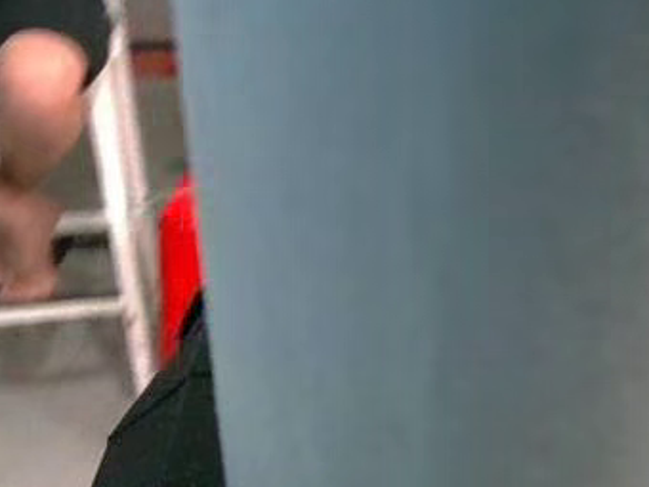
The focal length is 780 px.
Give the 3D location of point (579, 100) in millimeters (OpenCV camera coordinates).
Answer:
(14, -8, 42)

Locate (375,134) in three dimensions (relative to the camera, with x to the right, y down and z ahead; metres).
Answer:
(0.003, -0.007, 0.047)

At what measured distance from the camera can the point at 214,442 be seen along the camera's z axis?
0.068m

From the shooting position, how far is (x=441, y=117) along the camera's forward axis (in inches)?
1.77

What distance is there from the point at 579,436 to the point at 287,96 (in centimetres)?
3.0

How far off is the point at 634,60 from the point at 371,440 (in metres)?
0.032

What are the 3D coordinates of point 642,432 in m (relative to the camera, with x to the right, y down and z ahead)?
(0.022, 0.013, 0.052)

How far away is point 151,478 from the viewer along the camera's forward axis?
0.219ft

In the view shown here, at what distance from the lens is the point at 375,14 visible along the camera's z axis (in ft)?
0.143

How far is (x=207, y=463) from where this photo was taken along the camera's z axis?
0.220ft

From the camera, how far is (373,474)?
0.059 m

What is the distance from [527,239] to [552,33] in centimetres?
1.3

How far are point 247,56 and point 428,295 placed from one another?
0.019m

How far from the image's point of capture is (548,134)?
44 mm

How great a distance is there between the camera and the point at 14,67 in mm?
1048

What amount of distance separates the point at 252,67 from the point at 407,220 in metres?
0.014

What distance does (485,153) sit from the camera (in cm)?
4.5
